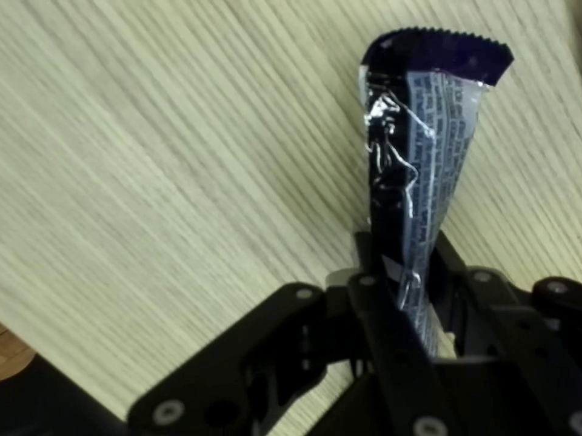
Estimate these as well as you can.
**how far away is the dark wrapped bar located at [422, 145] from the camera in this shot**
133mm.

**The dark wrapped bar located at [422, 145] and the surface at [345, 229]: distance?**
51mm.

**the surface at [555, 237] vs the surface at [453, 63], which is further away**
The surface at [555, 237].

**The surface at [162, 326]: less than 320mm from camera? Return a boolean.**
True

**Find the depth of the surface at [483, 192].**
168mm.

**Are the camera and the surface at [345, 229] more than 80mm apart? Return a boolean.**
True

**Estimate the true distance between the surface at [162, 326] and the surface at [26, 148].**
84mm.

